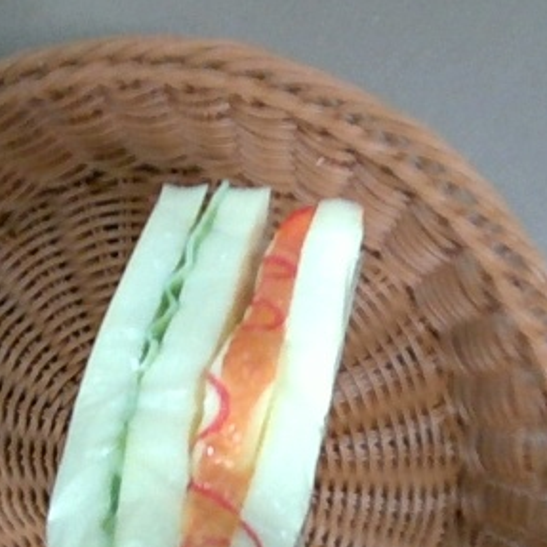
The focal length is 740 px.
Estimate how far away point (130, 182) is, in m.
0.263
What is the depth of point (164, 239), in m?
0.156
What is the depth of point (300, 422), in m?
0.130
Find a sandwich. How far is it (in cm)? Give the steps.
Pixel: (183, 477)
Edge pixels: (64, 446), (308, 500)
Span in pixels = √((308 - 64)² + (500 - 446)²) = 250 px
Actual span ≈ 4.3 cm
Distance from the camera = focal length · actual span / span in pixels = 740 · 4.3 / 250 = 12.7 cm
